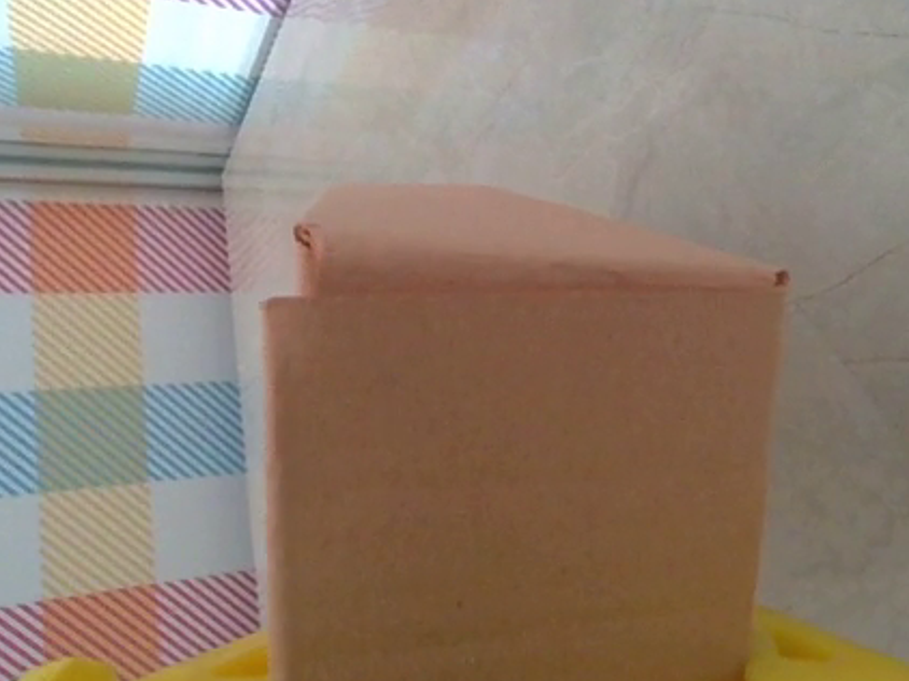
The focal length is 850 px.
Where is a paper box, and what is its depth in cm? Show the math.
Pixel: (520, 386)
Endpoints: (270, 520), (761, 520)
Apparent size = 761 − 270 = 491 px
Physical size ≈ 3.9 cm
Depth = focal length × physical size / apparent size = 850 × 3.9 / 491 = 6.8 cm
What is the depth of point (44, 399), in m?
0.724
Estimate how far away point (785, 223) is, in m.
0.186
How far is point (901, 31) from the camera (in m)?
0.159
